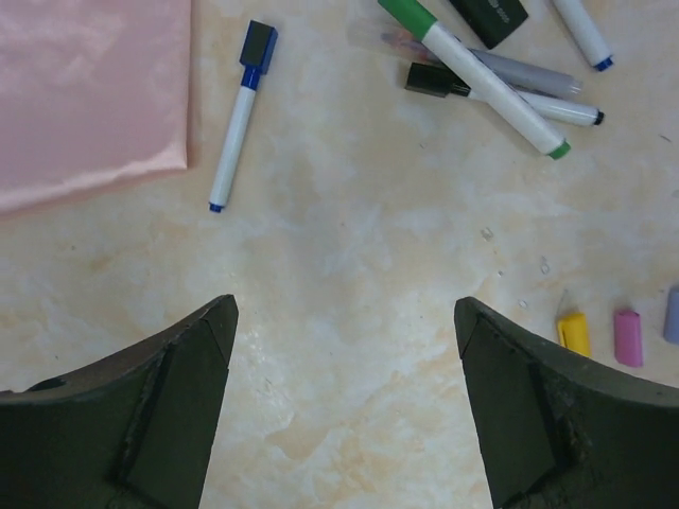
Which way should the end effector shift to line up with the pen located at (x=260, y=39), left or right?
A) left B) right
A
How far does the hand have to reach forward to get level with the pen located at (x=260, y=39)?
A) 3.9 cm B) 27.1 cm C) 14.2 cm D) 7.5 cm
C
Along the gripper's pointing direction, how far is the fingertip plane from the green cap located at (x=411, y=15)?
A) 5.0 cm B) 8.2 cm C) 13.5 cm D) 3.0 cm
C
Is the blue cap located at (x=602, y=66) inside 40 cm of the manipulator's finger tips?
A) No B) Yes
B
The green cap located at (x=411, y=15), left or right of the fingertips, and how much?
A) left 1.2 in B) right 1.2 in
B
